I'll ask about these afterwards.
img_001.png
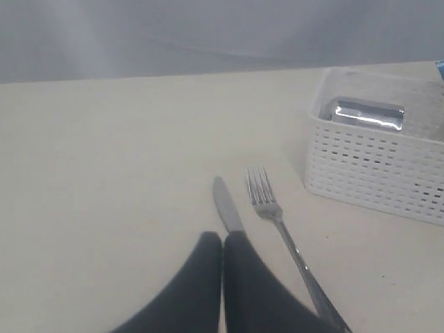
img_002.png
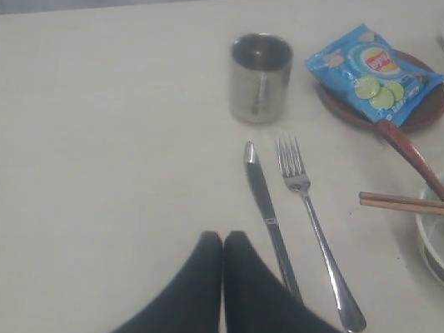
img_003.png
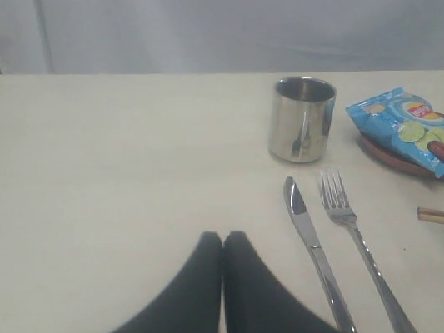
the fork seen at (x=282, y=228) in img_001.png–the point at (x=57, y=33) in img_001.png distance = 56.9 centimetres
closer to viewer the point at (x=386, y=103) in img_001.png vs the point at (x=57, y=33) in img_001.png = the point at (x=386, y=103) in img_001.png
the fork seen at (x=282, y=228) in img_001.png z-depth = 38.1 centimetres
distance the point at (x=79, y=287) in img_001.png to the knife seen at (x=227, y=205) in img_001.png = 15.2 centimetres
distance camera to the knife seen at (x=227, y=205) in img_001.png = 40.4 centimetres
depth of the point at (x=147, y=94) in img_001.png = 61.4 centimetres
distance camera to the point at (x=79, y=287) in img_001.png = 32.1 centimetres
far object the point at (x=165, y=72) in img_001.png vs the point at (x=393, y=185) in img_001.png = the point at (x=165, y=72) in img_001.png
